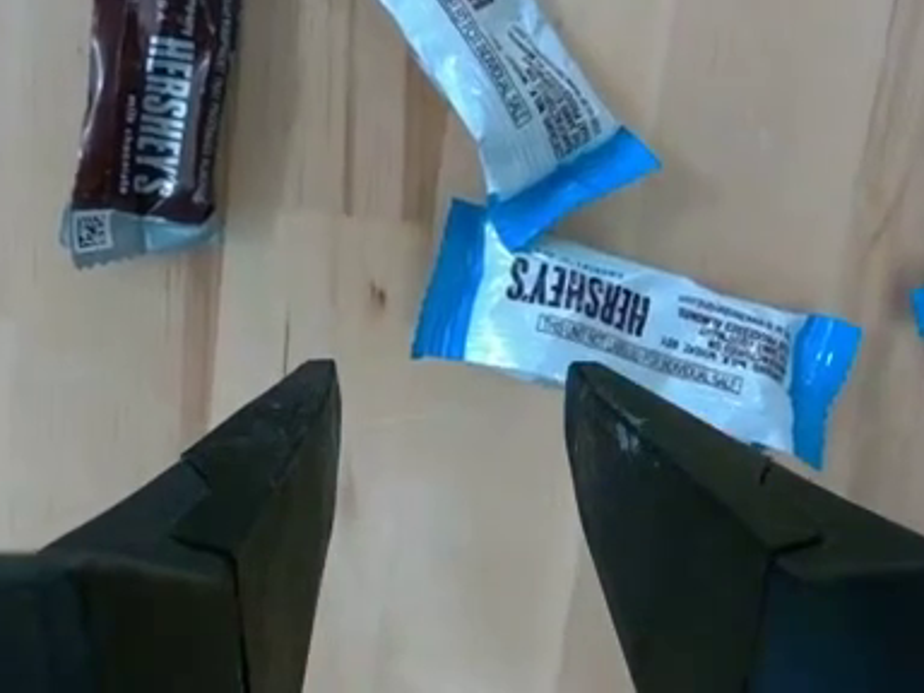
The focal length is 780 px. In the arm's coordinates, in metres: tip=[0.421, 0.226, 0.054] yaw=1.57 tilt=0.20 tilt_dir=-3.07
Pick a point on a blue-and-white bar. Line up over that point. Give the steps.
Blue-and-white bar: pixel (638, 323)
Going straight down, the gripper lands at: (446, 329)
Error right in the image: about 0.039 m
Error up in the image: about 0.000 m
Image right, in the arm's axes = (cos(yaw), sin(yaw)) = (cos(1.57), sin(1.57)) = (0.001, 1.000)
Image up, in the arm's axes = (-sin(yaw), cos(yaw)) = (-1.000, 0.001)
Move = error right * image right + error up * image up = 0.039 * (0.001, 1.000) + 0.000 * (-1.000, 0.001) = (0.000, 0.039) m
New position = tip + move = (0.421, 0.226) + (0.000, 0.039) = (0.421, 0.265) m
Length of the move = sqrt(0.000^2 + 0.039^2) = 0.039 m
Lined up before moving (within 0.02 m)? 0.039 >= 0.02, so no
